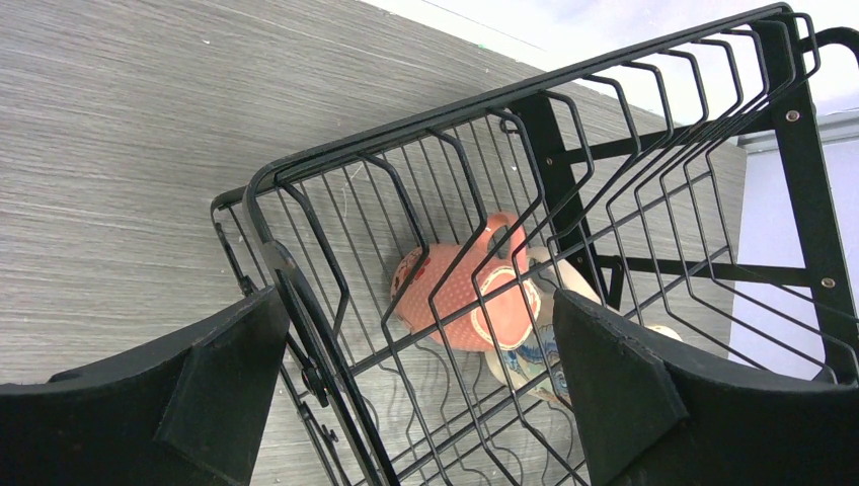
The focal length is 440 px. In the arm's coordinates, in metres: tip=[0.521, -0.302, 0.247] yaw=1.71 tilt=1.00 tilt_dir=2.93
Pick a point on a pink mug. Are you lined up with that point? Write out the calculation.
Pink mug: pixel (469, 338)
Where the gripper would land if it went straight down: (293, 276)
Offset right in the picture ≈ 0.097 m
Offset up in the picture ≈ -0.040 m
Picture right, in the arm's axes = (cos(yaw), sin(yaw)) = (cos(1.71), sin(1.71)) = (-0.139, 0.990)
Picture up, in the arm's axes = (-sin(yaw), cos(yaw)) = (-0.990, -0.139)
Move = offset right * picture right + offset up * picture up = 0.097 * (-0.139, 0.990) + (-0.040) * (-0.990, -0.139) = (0.026, 0.102) m
Target = tip + move = (0.521, -0.302) + (0.026, 0.102) = (0.547, -0.200) m
Length of the move = sqrt(0.026^2 + 0.102^2) = 0.105 m
Lined up (within 0.02 m)? 0.105 >= 0.02, so no
